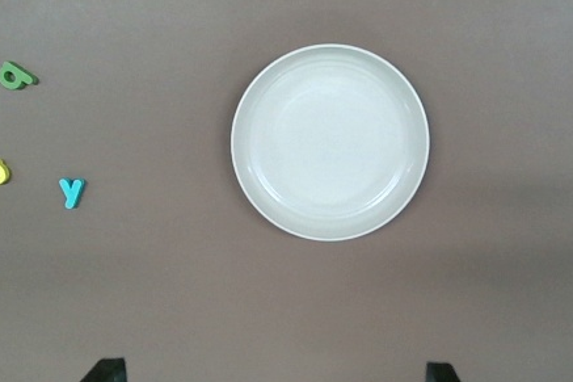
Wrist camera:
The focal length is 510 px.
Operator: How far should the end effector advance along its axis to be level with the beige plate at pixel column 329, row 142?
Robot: Approximately 37.4 centimeters
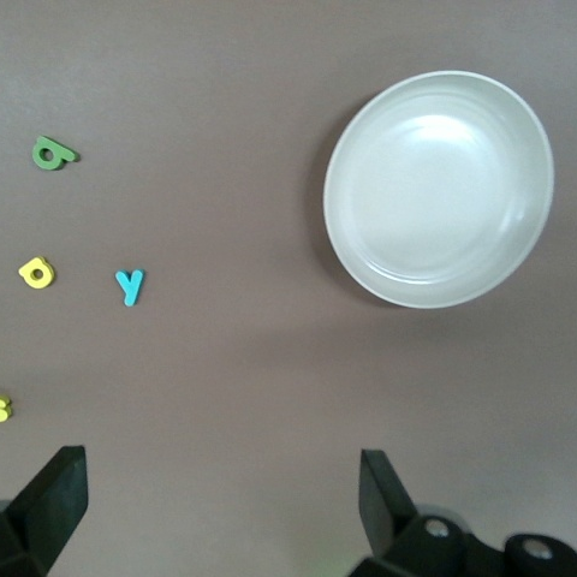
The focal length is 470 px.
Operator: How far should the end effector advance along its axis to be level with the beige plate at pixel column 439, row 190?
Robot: Approximately 26.3 centimeters
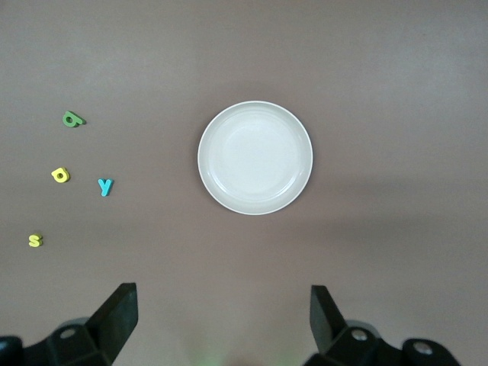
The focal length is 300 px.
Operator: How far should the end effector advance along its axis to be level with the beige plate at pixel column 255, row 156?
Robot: Approximately 37.5 centimeters
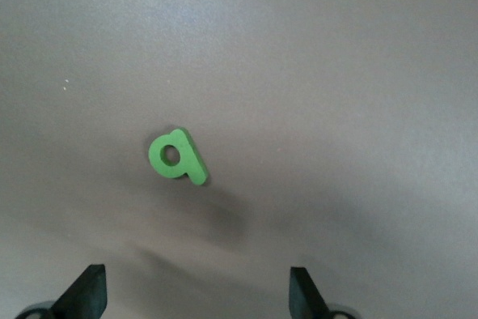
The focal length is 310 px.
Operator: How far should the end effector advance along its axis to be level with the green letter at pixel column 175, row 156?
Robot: Approximately 1.7 centimeters
